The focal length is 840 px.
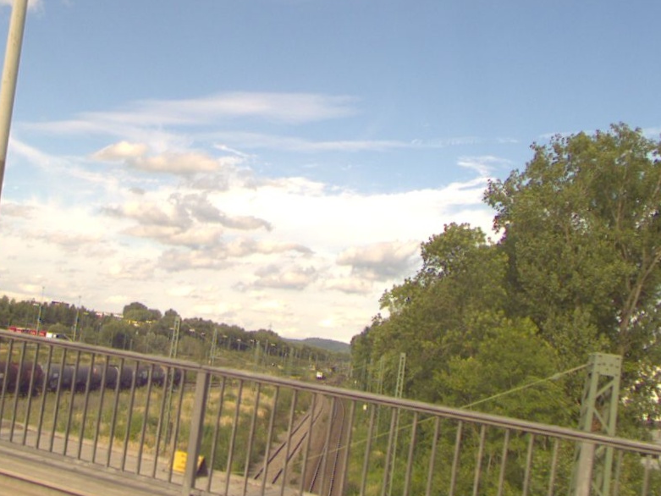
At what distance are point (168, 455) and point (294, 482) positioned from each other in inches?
431

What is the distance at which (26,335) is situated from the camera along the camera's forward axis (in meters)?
6.26

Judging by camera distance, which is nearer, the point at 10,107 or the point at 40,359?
the point at 40,359

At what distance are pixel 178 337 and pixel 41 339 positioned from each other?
57.8 meters

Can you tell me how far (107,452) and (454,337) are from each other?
129ft

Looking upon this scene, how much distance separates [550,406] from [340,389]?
130 feet

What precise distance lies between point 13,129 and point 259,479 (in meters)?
61.1

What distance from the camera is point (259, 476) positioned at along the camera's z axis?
6643 centimetres

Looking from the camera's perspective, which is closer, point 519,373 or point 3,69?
point 3,69

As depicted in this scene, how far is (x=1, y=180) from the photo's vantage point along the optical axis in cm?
708

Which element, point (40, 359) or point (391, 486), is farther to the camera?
point (391, 486)

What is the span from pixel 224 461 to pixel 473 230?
104 ft

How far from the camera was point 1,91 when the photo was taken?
23.2ft

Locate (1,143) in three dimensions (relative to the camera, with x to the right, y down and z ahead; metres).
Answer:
(-2.90, -0.89, 7.08)

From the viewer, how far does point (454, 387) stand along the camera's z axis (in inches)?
2808

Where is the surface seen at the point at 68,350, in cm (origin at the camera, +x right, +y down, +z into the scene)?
(-200, 75, 614)

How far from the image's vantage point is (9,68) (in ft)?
23.6

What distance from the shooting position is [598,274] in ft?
269

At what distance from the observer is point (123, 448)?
198ft

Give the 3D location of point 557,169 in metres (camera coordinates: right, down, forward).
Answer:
(21.06, -7.02, 84.60)

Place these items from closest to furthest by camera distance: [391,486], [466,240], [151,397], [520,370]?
[151,397] → [520,370] → [391,486] → [466,240]

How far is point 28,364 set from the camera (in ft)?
20.9

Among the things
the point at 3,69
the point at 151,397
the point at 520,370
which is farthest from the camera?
the point at 520,370
